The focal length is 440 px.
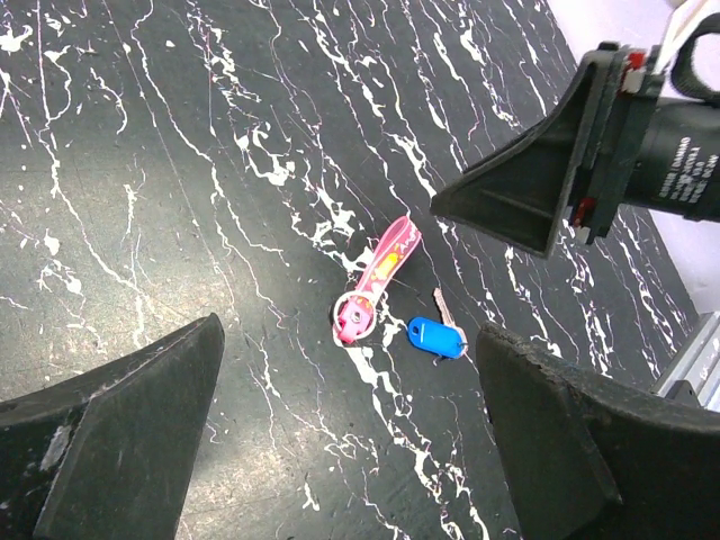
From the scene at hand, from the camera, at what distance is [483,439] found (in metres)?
0.32

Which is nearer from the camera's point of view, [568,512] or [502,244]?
[568,512]

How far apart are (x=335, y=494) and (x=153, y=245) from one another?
0.17 meters

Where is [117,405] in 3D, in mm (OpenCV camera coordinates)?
(-45, 25, 84)

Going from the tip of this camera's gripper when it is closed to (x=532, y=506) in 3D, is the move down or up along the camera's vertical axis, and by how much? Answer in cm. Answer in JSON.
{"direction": "down", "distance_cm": 3.5}

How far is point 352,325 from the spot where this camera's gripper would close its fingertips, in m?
0.14

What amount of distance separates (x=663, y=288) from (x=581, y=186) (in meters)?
0.43

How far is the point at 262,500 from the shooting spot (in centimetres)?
22.6

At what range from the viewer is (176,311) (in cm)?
22.9

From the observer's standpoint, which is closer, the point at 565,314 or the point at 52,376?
the point at 52,376

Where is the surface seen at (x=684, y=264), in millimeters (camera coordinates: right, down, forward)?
(463, -11, 606)

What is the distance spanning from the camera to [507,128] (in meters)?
0.46

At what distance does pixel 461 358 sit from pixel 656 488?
274 mm

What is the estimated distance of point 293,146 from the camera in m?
0.30

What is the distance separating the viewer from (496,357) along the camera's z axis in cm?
12.6

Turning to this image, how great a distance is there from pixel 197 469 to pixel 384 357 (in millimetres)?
131

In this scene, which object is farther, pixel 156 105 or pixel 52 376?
pixel 156 105

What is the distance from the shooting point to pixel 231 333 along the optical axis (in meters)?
0.24

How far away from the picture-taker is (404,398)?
0.29 metres

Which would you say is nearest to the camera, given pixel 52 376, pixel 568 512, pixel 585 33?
pixel 568 512

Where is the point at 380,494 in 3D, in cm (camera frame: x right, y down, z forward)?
(1.7, 13.3, 26.3)

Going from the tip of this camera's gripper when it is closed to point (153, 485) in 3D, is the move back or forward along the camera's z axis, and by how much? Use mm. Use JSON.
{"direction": "back", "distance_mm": 50}

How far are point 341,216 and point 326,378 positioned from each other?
111 millimetres

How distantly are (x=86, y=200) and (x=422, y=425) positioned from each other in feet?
0.79

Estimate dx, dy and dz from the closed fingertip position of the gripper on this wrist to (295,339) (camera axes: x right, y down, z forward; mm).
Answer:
(-32, 20, 112)

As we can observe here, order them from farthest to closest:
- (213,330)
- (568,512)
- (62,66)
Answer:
1. (62,66)
2. (213,330)
3. (568,512)

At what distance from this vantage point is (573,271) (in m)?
0.45
